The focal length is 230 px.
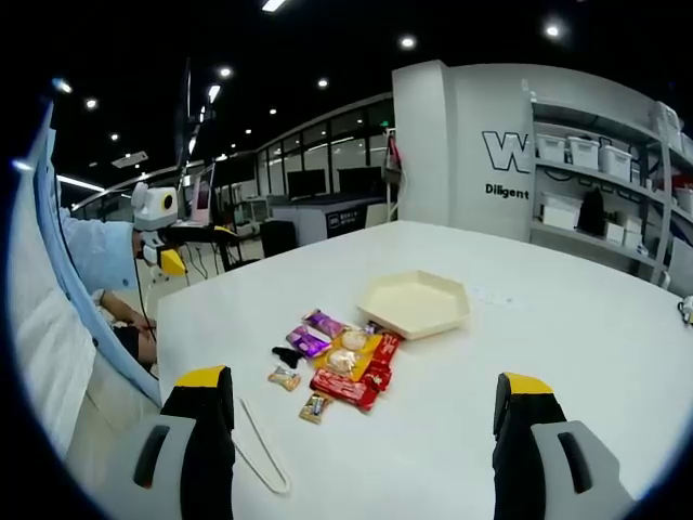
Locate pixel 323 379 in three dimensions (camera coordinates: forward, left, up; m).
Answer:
(0.261, 0.045, -0.137)

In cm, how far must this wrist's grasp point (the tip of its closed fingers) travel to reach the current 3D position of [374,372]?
16.4

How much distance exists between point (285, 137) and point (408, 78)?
153.57 inches

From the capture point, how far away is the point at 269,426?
20.4 cm

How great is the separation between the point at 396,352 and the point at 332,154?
4541 millimetres

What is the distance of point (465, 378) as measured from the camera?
0.258m

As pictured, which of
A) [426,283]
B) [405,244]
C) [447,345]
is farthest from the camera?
[405,244]

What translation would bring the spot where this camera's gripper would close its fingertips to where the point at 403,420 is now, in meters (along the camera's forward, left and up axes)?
(0.085, -0.038, -0.113)

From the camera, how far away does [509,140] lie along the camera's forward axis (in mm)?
1812

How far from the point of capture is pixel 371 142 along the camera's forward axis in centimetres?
347.4

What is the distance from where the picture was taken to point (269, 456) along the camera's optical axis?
16.6 cm

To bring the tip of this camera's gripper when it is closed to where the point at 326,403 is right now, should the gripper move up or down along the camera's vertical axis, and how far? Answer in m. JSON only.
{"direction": "down", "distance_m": 0.103}

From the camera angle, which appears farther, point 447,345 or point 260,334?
point 260,334

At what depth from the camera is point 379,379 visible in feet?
0.841

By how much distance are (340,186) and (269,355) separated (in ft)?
12.857

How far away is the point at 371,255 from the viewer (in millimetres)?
726

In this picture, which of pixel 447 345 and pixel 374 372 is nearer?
pixel 374 372

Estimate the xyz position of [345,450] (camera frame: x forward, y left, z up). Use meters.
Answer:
(0.182, 0.014, -0.185)

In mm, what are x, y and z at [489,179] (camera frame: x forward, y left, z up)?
(2136, -1478, 1030)

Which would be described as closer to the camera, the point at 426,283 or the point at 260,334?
the point at 260,334

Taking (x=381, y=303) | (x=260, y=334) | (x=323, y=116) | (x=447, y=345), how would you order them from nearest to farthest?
1. (x=447, y=345)
2. (x=260, y=334)
3. (x=381, y=303)
4. (x=323, y=116)

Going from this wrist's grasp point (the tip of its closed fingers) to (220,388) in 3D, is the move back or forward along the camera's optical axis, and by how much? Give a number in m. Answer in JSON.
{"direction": "back", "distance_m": 0.053}

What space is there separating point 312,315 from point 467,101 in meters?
2.919

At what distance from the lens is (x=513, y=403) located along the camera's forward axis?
2.50 inches

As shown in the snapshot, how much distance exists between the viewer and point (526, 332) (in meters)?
0.318

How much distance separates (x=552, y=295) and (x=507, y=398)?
53.9 centimetres

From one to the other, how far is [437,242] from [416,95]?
2379 millimetres
